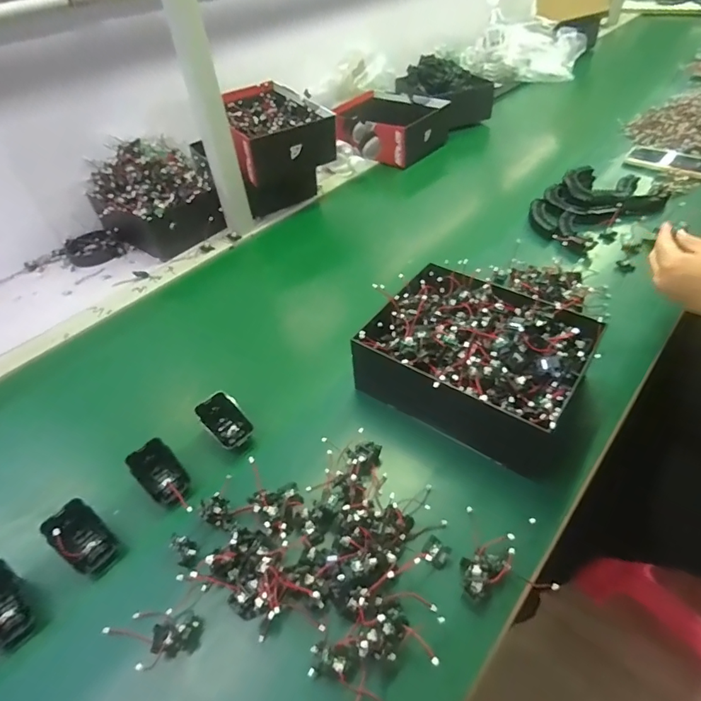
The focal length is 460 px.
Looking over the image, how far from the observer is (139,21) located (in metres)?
0.806

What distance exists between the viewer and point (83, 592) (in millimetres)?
443

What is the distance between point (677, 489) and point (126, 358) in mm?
838

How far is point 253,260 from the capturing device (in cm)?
82.1

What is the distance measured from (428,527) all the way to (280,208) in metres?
0.694

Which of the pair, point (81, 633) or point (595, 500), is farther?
point (595, 500)

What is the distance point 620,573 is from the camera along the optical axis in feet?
3.205

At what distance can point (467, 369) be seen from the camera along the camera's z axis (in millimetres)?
487

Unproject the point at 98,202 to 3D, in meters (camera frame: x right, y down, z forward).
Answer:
(-0.489, -0.288, 0.891)

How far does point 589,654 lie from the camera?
89.3 centimetres

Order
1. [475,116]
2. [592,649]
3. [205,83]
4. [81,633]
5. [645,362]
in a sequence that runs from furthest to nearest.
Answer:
1. [475,116]
2. [592,649]
3. [205,83]
4. [645,362]
5. [81,633]

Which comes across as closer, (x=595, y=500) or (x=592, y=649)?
(x=595, y=500)

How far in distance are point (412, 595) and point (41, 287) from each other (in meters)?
0.822

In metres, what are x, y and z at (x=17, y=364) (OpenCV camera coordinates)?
(-0.496, 0.021, 0.685)

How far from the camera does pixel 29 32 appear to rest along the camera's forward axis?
742 mm

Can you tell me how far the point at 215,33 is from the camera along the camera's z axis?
3.214ft

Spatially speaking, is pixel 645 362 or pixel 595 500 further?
pixel 595 500

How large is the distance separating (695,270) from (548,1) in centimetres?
165.2

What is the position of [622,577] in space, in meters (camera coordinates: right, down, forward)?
(0.576, 0.480, 0.973)

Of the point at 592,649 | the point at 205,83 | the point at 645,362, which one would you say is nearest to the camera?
the point at 645,362

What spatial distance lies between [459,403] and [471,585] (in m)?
0.265

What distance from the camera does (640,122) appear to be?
104.9 centimetres

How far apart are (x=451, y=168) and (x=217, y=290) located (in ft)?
2.266
